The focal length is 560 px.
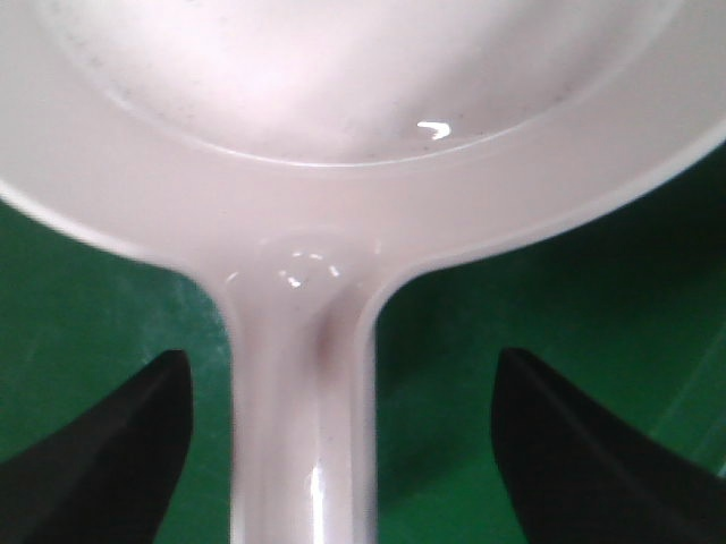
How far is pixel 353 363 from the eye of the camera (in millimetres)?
114

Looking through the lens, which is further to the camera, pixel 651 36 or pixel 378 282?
pixel 651 36

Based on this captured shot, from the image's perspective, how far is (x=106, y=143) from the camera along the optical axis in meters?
0.15

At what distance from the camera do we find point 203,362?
204 mm

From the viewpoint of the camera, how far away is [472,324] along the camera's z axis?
182 millimetres

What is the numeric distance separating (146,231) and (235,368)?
37 mm

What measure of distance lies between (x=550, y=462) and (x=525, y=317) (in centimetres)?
9.1

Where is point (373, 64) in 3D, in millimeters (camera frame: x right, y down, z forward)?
(8, -54, 164)

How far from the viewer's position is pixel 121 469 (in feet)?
0.27

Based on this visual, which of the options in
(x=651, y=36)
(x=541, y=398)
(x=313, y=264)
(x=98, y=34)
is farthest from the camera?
(x=98, y=34)

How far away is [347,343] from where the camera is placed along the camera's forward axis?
0.373 feet

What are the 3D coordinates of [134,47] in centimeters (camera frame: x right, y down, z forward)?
(-6.5, -6.2, 17.3)

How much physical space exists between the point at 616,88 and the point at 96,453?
0.14 m

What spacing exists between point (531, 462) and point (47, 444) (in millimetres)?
77

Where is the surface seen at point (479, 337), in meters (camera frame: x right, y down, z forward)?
(0.043, 0.029, 0.183)

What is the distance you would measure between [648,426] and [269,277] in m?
0.14

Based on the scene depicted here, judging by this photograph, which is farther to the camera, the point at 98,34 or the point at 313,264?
the point at 98,34

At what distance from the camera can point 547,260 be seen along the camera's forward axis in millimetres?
171

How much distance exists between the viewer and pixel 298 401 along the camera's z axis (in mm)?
115

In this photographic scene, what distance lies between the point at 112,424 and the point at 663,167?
101 millimetres

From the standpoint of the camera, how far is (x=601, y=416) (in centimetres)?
8.8

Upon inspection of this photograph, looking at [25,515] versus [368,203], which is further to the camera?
[368,203]

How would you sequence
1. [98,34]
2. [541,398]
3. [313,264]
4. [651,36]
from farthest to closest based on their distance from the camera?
1. [98,34]
2. [651,36]
3. [313,264]
4. [541,398]
